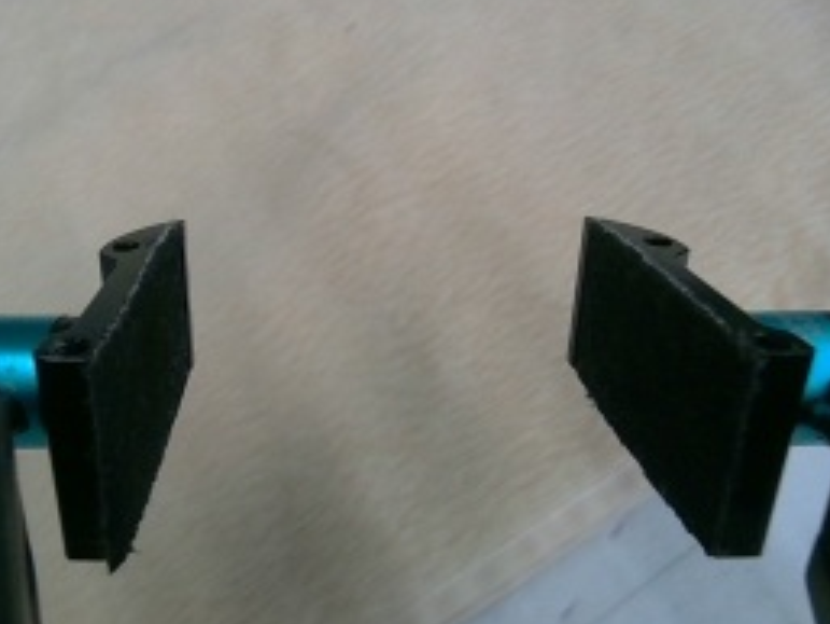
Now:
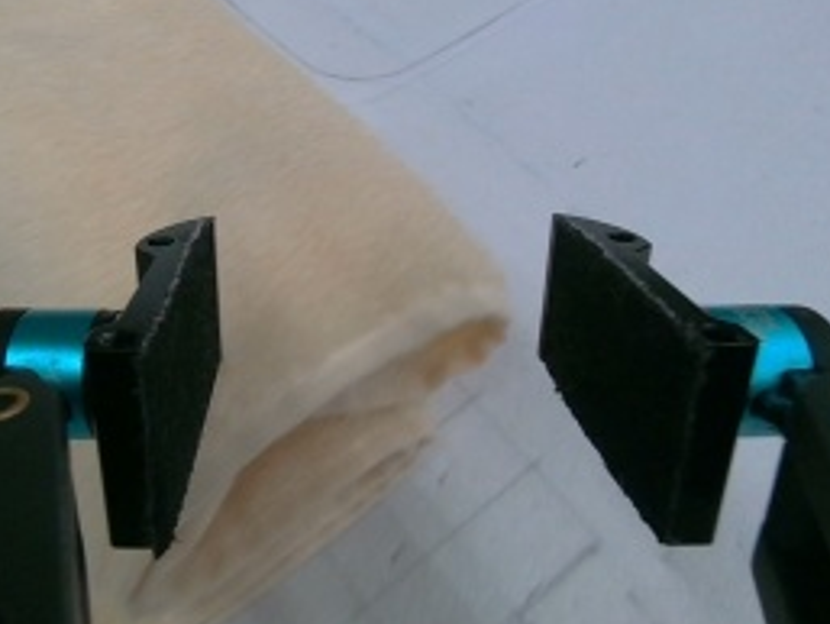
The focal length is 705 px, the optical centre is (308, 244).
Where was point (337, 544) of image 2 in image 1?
[485, 605]
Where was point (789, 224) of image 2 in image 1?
out of view
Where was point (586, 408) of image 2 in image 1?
on the gripper
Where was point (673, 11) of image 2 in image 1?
out of view
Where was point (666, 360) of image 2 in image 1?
on the gripper
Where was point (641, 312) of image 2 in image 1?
on the gripper
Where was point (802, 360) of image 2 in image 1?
on the gripper
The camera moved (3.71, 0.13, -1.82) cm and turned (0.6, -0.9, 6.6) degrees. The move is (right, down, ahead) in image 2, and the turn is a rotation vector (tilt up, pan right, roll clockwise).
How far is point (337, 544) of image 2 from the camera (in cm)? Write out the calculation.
Match in image 1: (485, 605)
Lens distortion: small
Without the rotation = (485, 605) rotated by (-0.6, 0.9, -6.6) degrees = (539, 592)
Shift in x = 539 − 337 = 202 px
Pixels from centre = 539 − 308 = 231 px
Depth = (focal length × move right − pixels from centre × move ahead) ÷ shift = (705 × 3.71 − 231 × (-1.82)) ÷ 202 = (2615.55 − (-420.42)) ÷ 202 = 3035.97 ÷ 202 = 15.0 cm
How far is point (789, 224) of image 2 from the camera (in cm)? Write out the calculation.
Match in image 1: out of view, so can't triangulate
Depth ≈ 18.6 cm
